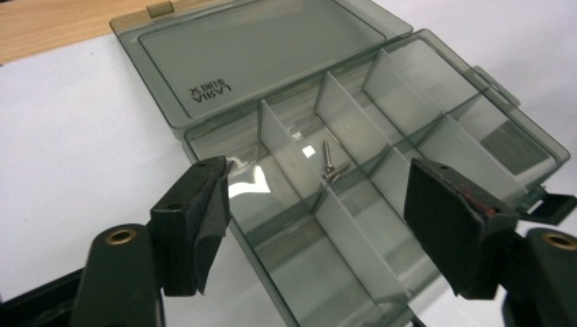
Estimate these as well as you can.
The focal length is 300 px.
Prompt: Which is the closer of the two, the surface at (398, 29) or the surface at (225, 271)?
Response: the surface at (225, 271)

Prompt: Which is the closer of the two, the surface at (129, 36) or the surface at (223, 244)?
Response: the surface at (223, 244)

Prompt: Which is the closer of the two, the surface at (8, 128) or the surface at (327, 311)?
Response: the surface at (327, 311)

Prompt: How far is the surface at (121, 207) from where the picture was taken? A rough figure will do.
Response: around 175 mm

